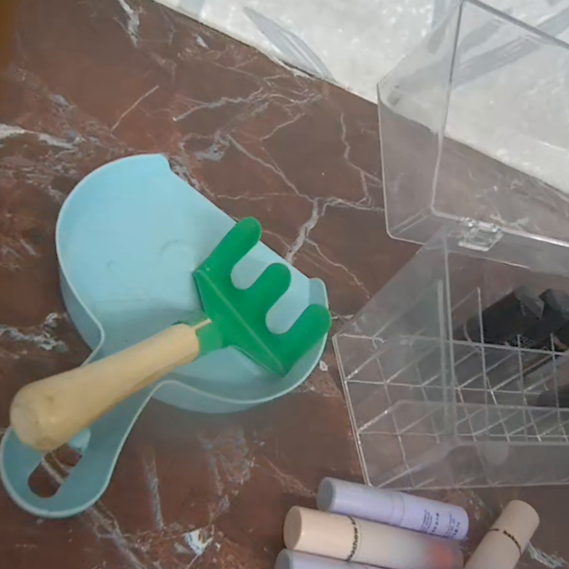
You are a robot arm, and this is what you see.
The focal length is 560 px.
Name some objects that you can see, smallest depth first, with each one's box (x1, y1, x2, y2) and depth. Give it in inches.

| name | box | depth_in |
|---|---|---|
| green hand rake | [10, 218, 331, 452] | 7.1 |
| pink lip gloss tube | [317, 478, 468, 541] | 11.1 |
| black lipstick tube | [456, 287, 544, 344] | 11.9 |

